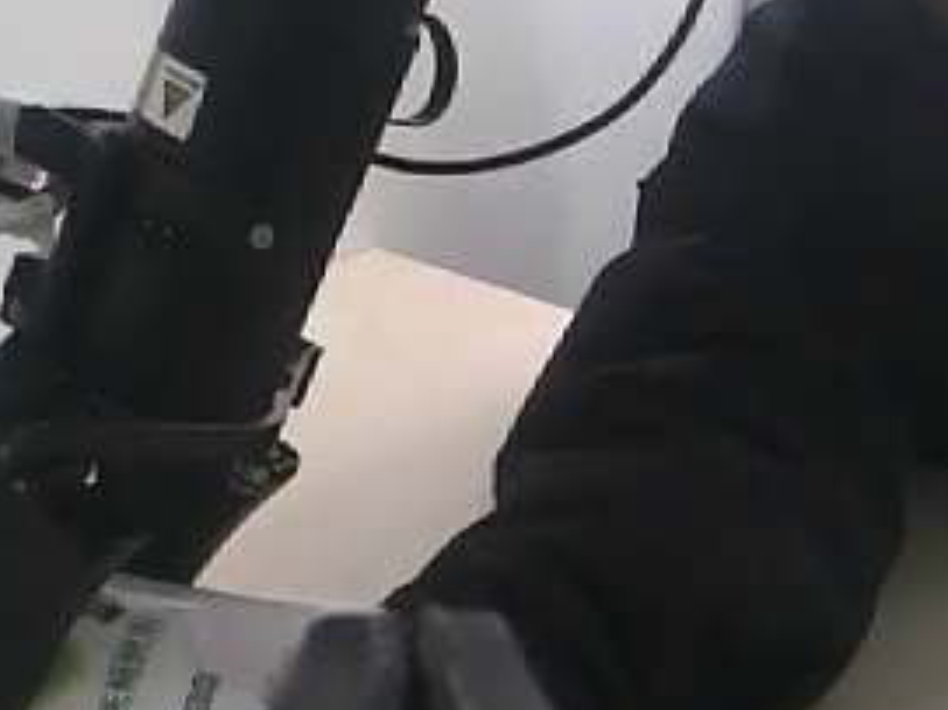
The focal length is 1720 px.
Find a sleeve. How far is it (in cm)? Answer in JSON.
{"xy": [687, 543], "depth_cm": 56.5}
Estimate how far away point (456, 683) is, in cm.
10.3
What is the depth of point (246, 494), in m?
0.410
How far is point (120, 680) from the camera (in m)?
0.354
